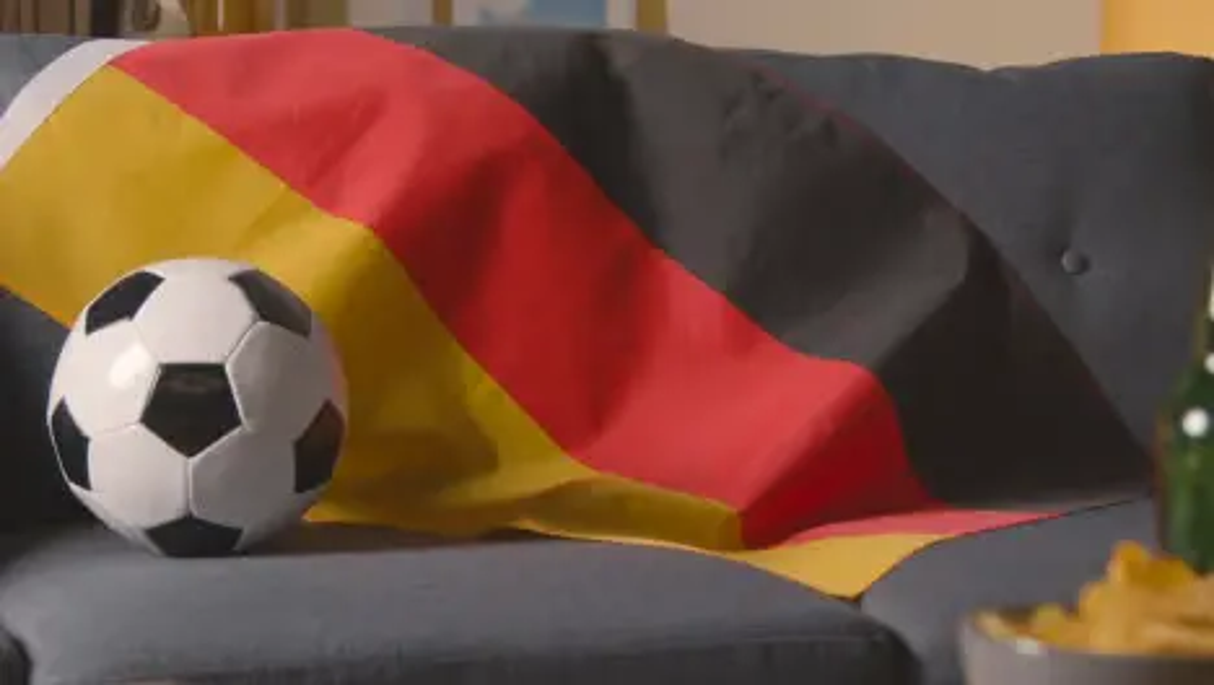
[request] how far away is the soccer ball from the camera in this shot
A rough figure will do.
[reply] Approx. 7 ft.
